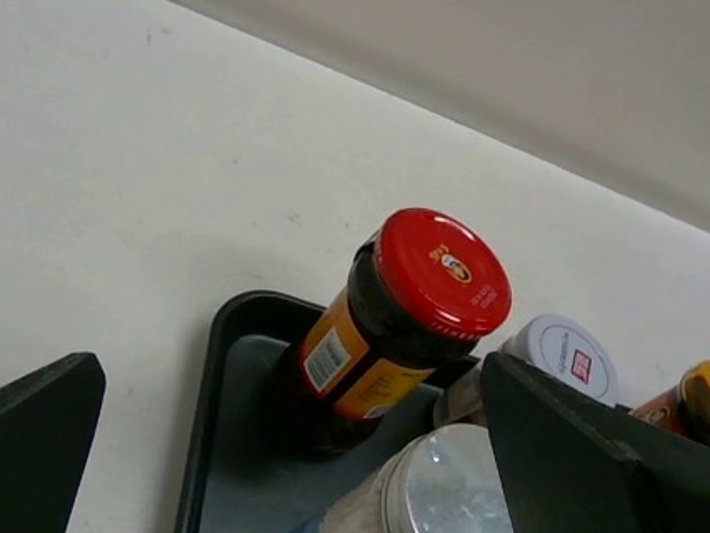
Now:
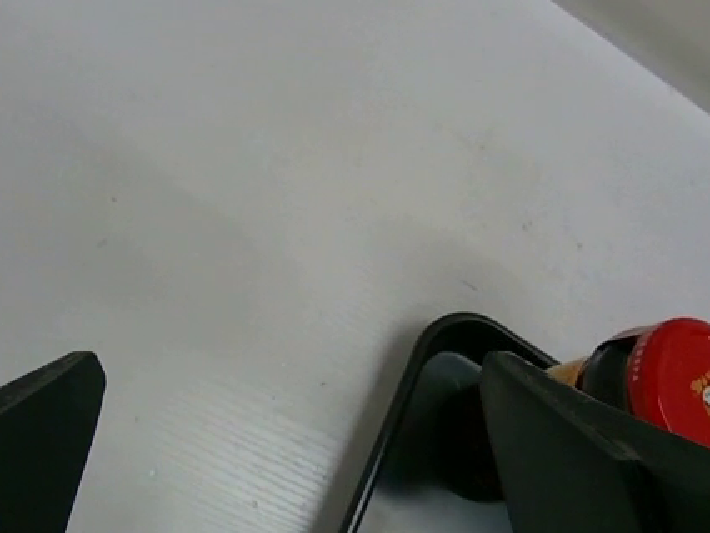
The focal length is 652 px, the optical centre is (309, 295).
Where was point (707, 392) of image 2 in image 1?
[445, 258]
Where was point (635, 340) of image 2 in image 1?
[377, 237]
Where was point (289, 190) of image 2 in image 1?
[54, 225]
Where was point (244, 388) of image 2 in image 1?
hidden
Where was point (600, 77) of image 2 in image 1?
[325, 93]
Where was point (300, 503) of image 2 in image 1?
[135, 507]
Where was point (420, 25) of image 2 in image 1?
[152, 73]
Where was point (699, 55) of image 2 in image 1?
[400, 65]
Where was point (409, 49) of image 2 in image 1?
[145, 93]
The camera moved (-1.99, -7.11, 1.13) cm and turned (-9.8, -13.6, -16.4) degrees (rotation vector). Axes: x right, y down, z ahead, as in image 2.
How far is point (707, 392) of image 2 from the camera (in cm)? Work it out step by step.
Match in image 1: (445, 258)
Lens distortion: small
With the camera's turn undone = (445, 258) rotated by (9.8, 13.6, 16.4) degrees = (644, 205)
Parallax in y = 205 − 392 = -187 px
Pixels from centre = 205 − 295 = -90 px
Depth = (focal length × move down − pixels from centre × move ahead) / parallax = (652 × (-7.11) − (-90) × 1.13) / (-187) = (-4635.72 − (-101.7)) / (-187) = -4534.02 / (-187) = 24.2 cm
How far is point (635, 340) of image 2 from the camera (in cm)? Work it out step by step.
Match in image 1: (377, 237)
Lens distortion: small
With the camera's turn undone = (377, 237) rotated by (9.8, 13.6, 16.4) degrees = (575, 163)
Parallax in y = 163 − 340 = -177 px
Pixels from centre = 163 − 295 = -132 px
Depth = (focal length × move down − pixels from centre × move ahead) / parallax = (652 × (-7.11) − (-132) × 1.13) / (-177) = (-4635.72 − (-149.16)) / (-177) = -4486.56 / (-177) = 25.3 cm
